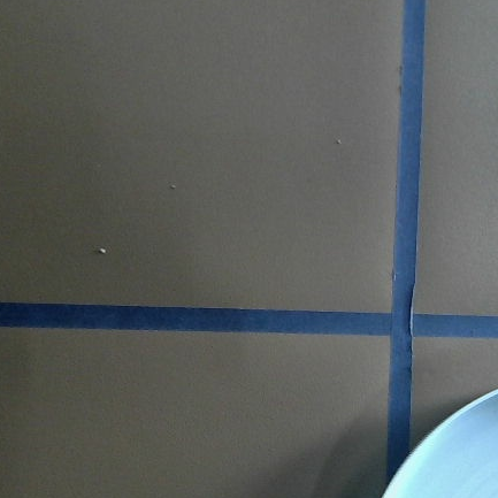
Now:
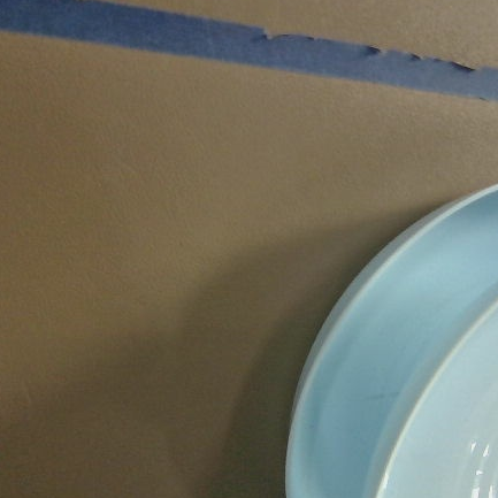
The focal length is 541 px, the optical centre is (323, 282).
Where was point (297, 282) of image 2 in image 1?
out of view
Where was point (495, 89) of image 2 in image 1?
out of view
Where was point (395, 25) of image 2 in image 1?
out of view
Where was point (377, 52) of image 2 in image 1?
out of view
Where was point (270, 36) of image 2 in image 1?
out of view
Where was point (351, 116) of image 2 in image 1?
out of view
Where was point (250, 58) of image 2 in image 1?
out of view
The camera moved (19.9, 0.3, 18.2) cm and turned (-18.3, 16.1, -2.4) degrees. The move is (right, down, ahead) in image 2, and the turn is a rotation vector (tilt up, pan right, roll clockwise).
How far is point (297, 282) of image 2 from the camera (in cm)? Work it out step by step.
Same point in image 1: out of view, so can't triangulate
Depth by eye ≈ 17.1 cm
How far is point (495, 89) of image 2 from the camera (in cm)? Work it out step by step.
Same point in image 1: out of view, so can't triangulate
Depth by eye ≈ 17.7 cm
